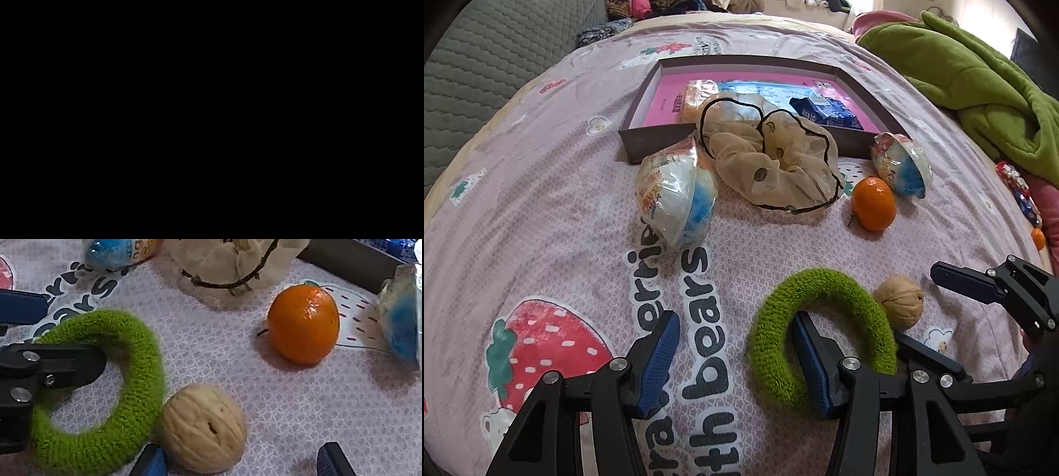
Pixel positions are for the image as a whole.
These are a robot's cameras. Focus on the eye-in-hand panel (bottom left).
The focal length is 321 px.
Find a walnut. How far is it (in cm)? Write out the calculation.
Pixel: (204, 428)
Opposite edges: (159, 415), (246, 443)
Span in pixels = sqrt((246 - 159)^2 + (443 - 415)^2) = 91 px
Physical span: about 3.3 cm
Distance = focal length * physical span / span in pixels = 321 * 3.3 / 91 = 11.6 cm
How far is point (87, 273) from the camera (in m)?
0.20
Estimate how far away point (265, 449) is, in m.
0.13
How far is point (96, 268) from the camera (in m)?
0.18
